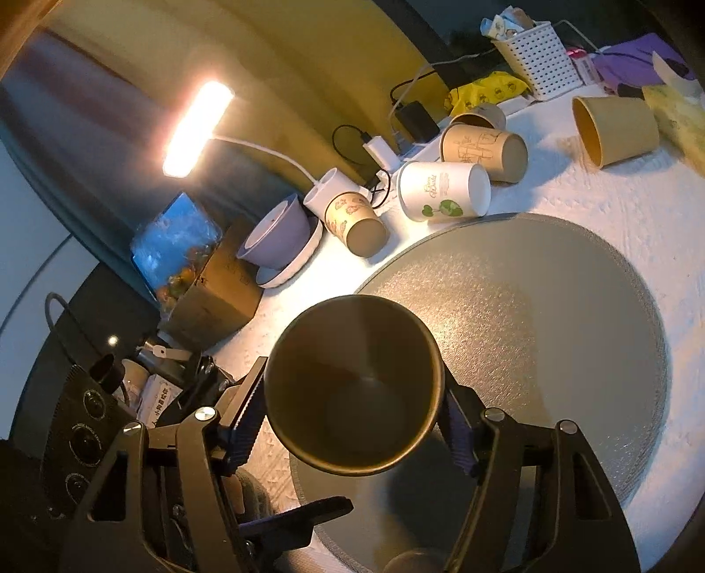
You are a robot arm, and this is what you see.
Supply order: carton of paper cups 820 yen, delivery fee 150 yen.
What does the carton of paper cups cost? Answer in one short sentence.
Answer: The carton of paper cups costs 820 yen.
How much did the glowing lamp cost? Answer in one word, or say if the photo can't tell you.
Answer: Unknown
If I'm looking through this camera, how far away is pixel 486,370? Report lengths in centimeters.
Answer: 14 centimeters.
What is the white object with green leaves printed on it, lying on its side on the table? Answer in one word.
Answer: Cup
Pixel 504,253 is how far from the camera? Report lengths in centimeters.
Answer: 19 centimeters.
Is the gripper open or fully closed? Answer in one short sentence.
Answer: The gripper is partly open, with its fingers on either side of a cup.
